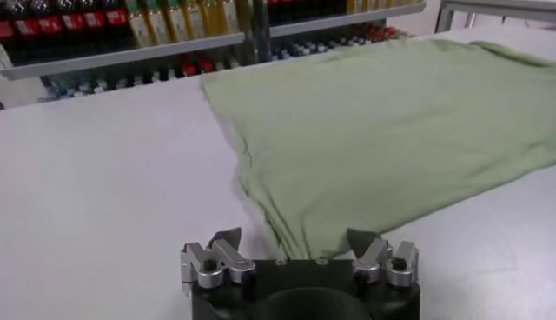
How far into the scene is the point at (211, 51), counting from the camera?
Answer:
It's roughly 140.7 cm from the lens.
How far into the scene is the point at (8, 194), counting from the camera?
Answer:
It's roughly 31.5 cm from the lens.
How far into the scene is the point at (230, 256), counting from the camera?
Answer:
It's roughly 17.5 cm from the lens.
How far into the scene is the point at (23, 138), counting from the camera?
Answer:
It's roughly 41.6 cm from the lens.
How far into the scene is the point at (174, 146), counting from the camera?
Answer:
It's roughly 37.5 cm from the lens.
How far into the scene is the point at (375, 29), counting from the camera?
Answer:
It's roughly 159.3 cm from the lens.
